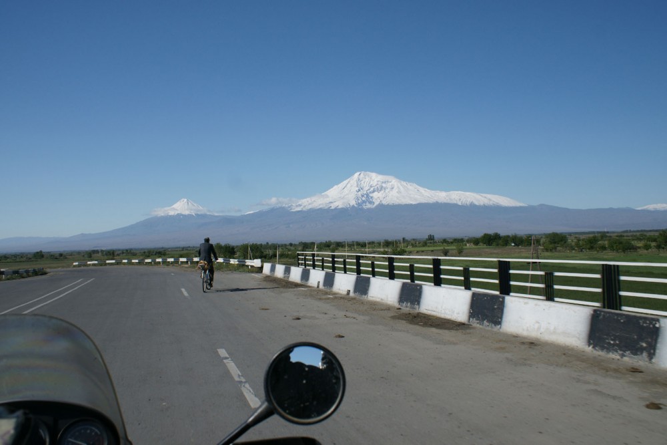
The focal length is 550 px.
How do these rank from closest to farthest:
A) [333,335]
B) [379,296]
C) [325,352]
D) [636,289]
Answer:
[325,352] < [333,335] < [379,296] < [636,289]

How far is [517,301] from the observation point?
33.4ft

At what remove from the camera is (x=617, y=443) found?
15.5 ft

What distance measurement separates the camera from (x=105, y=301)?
17.2m

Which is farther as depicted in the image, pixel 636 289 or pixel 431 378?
pixel 636 289

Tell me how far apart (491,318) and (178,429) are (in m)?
7.30

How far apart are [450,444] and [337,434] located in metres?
1.01

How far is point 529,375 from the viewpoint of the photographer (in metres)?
7.08

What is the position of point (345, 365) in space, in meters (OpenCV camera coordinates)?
(0.16, 1.99, 7.68)

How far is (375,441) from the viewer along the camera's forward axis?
4.79 metres

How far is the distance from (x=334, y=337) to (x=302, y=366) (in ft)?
25.2

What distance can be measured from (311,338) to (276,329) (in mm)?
1239

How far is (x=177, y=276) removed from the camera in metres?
31.5

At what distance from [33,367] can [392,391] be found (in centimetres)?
471

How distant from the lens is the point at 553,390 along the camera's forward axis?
252 inches

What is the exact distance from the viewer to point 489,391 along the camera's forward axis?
20.9 feet

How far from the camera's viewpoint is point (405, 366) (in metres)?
7.66

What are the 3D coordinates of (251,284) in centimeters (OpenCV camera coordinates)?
(-360, 269, 2397)

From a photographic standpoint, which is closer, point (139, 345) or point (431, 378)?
point (431, 378)

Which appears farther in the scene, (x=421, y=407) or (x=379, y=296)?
(x=379, y=296)

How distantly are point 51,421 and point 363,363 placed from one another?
6108 mm

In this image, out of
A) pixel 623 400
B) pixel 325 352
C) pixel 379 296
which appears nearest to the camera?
pixel 325 352

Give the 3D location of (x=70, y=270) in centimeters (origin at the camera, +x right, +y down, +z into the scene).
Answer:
(-2465, 453, 5141)
